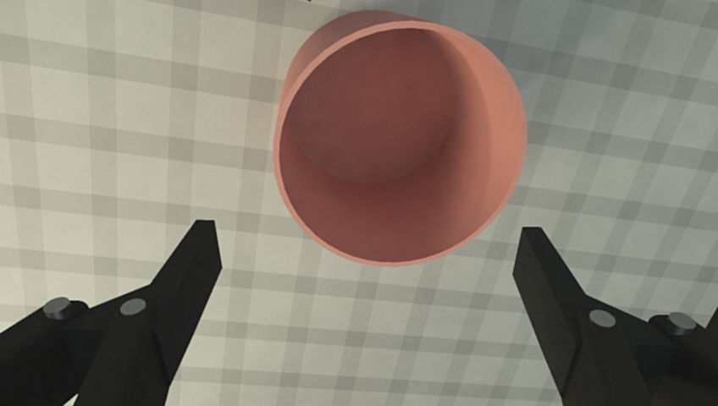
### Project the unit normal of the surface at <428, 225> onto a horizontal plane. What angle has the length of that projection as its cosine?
0°

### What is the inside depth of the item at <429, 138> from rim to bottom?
3.6 in

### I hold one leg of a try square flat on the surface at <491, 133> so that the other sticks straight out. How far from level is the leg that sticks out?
1°

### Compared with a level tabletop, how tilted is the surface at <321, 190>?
89°

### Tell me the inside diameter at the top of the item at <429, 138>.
3.9 in

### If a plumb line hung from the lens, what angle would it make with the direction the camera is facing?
25°

